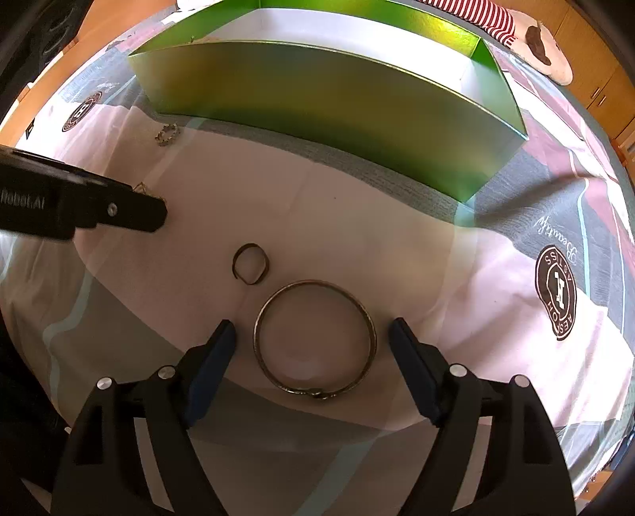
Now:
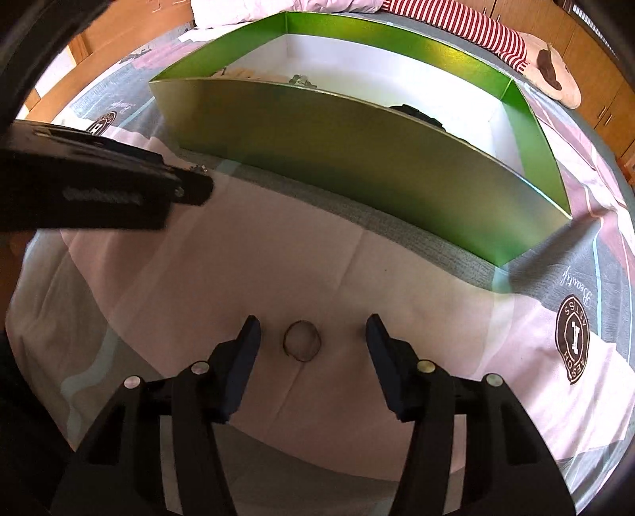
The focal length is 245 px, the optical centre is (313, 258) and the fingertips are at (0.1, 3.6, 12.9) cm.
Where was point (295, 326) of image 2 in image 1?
[245, 250]
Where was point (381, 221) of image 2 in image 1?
[330, 154]
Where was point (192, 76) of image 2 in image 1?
[165, 46]
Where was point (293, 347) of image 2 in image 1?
[242, 270]
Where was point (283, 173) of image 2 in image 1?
[247, 123]
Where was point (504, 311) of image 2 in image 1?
[466, 244]
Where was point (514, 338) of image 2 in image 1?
[484, 278]
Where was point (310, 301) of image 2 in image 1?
[259, 227]
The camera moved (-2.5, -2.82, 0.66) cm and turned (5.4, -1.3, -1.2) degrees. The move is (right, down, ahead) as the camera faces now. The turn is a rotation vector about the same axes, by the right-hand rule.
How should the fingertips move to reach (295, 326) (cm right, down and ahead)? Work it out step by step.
Match in image 1: (245, 250)
Lens distortion: small
Without the rotation = (245, 250) rotated by (-5.4, 1.3, 1.2) degrees = (251, 272)
Parallax in y = 272 - 326 = -54 px
Pixels from centre = 272 - 258 = 14 px
Depth = (focal length * move down - pixels from centre * move ahead) / parallax = (245 * (-2.82) - 14 * 0.66) / (-54) = (-690.9 - 9.24) / (-54) = -700.14 / (-54) = 13.0 cm
Right of the camera = (x - centre x) * depth / focal length = (295 - 313) * 13.0 / 245 = -1.0 cm
Down from the camera = (y - centre y) * depth / focal length = (326 - 258) * 13.0 / 245 = 3.6 cm
From the fingertips = (right, down, depth) - fingertips = (-1.0, 3.6, 13.0) - (0.1, 3.6, 12.9) = (-1.1, 0.0, 0.1) cm
Between the fingers? yes
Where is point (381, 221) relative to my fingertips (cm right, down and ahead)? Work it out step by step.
Match in image 1: (330, 154)
Lens distortion: small
Without the rotation = (330, 154) rotated by (-5.4, 1.3, 1.2) degrees = (337, 181)
Parallax in x = 337 - 381 = -44 px
Pixels from centre = 337 - 313 = 24 px
Depth = (focal length * move right - pixels from centre * move ahead) / parallax = (245 * (-2.5) - 24 * 0.66) / (-44) = (-612.5 - 15.84) / (-44) = -628.34 / (-44) = 14.3 cm
Right of the camera = (x - centre x) * depth / focal length = (381 - 313) * 14.3 / 245 = 4.0 cm
Down from the camera = (y - centre y) * depth / focal length = (221 - 258) * 14.3 / 245 = -2.2 cm
From the fingertips = (right, down, depth) - fingertips = (4.0, -2.2, 14.3) - (0.1, 3.6, 12.9) = (3.9, -5.8, 1.4) cm
Between the fingers? no
